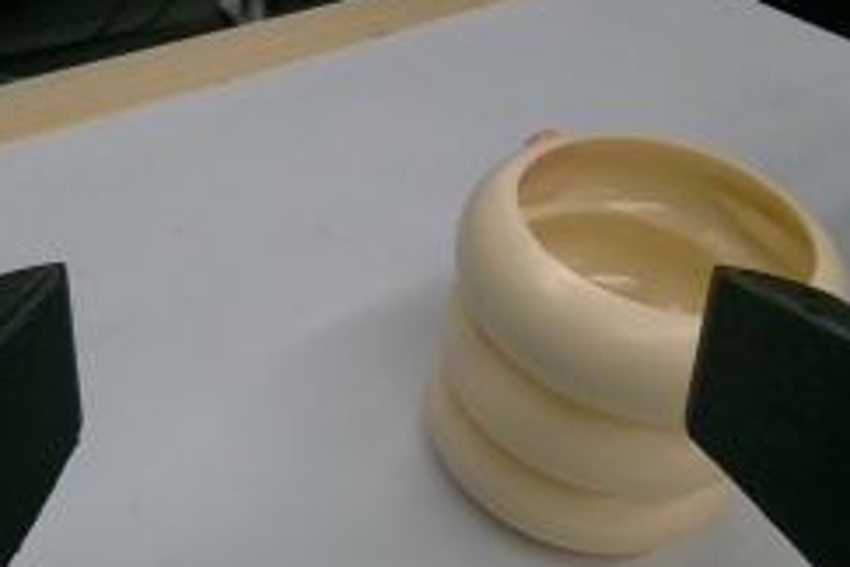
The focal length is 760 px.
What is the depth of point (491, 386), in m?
0.21
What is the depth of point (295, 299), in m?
0.32
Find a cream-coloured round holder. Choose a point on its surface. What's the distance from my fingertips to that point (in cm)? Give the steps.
Where the fingertips would meet: at (405, 341), depth ~ 11.2 cm
Cream-coloured round holder: at (606, 218), depth ~ 25.1 cm
Ahead = object depth - fingertip depth = 25.1 - 11.2 = 13.9 cm
Right of the fingertips ~ 8.0 cm
Down from the fingertips ~ -3.2 cm
Distance = sqrt(ahead**2 + right**2 + down**2) = sqrt(13.9**2 + 8.0**2 + (-3.2)**2) = 16.4 cm
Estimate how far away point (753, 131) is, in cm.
42.8
